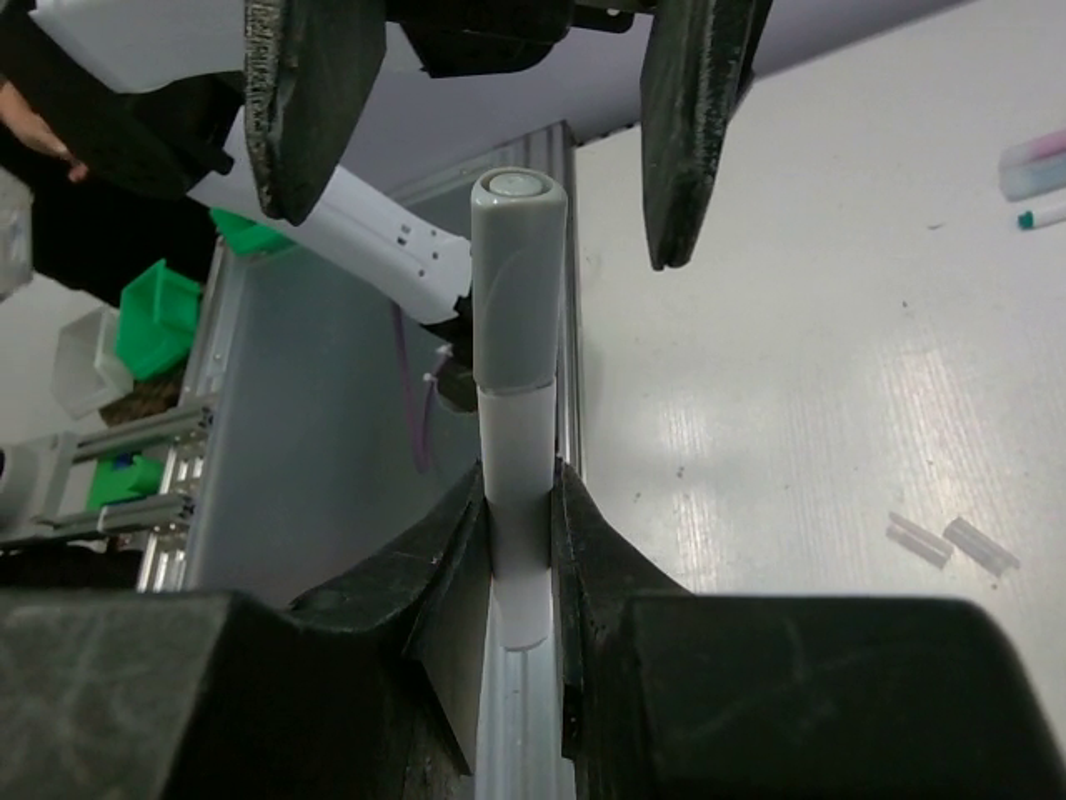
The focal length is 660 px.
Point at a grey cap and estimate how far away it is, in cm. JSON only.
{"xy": [517, 204], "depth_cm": 8.1}
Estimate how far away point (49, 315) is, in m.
1.511
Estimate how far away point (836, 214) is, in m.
0.561
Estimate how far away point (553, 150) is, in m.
0.740
